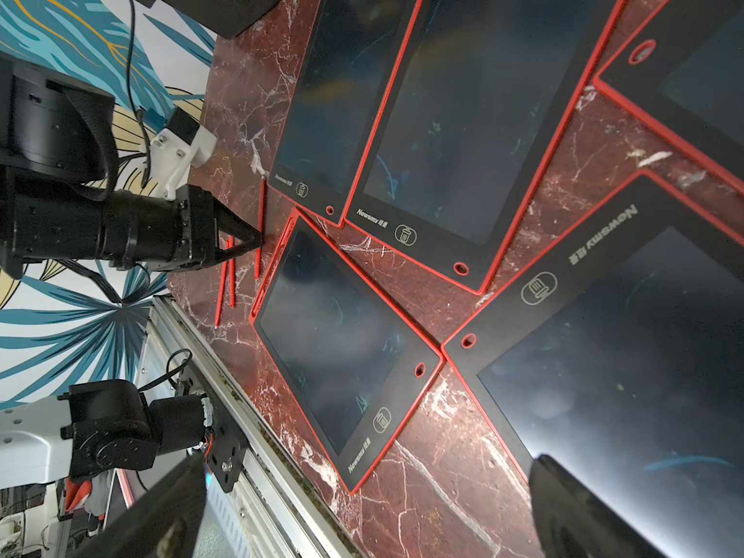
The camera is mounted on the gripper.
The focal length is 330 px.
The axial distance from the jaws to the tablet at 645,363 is 6.2 centimeters.
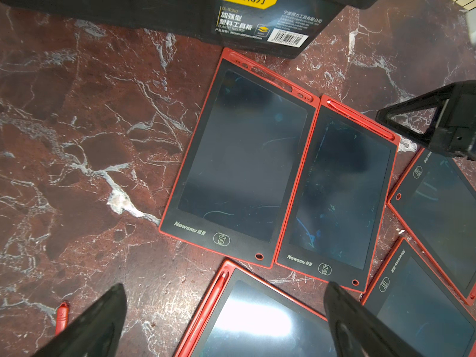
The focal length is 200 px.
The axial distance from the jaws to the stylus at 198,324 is 6.8 centimeters.
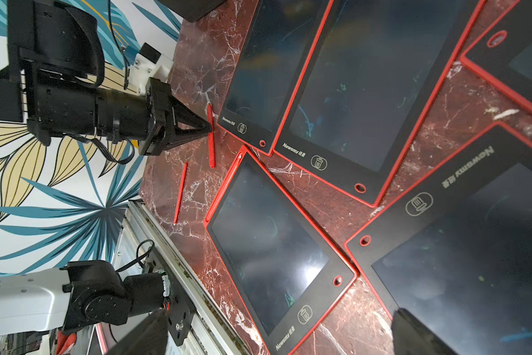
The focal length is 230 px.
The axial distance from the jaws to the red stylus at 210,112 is 35.5 centimeters.
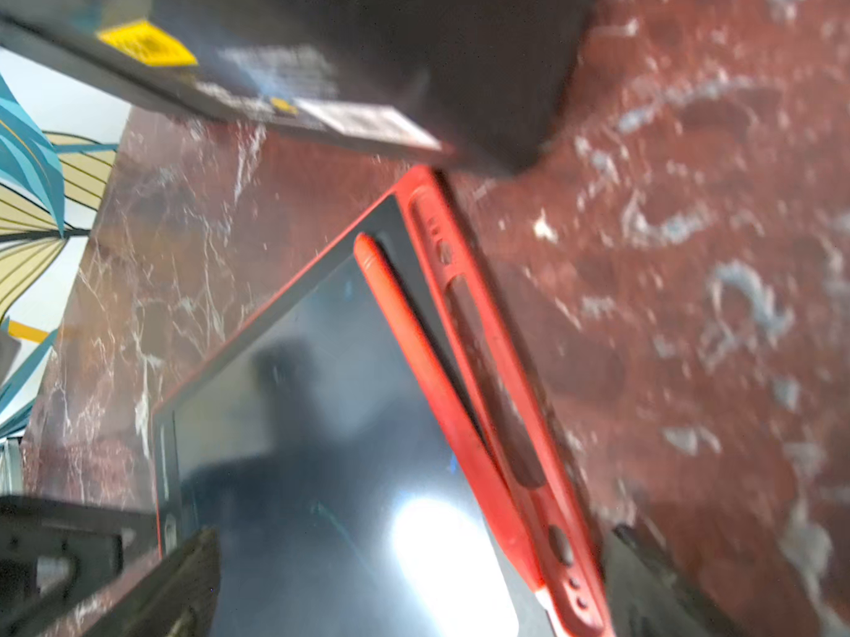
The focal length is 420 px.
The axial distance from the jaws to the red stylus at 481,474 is 2.0 centimeters.
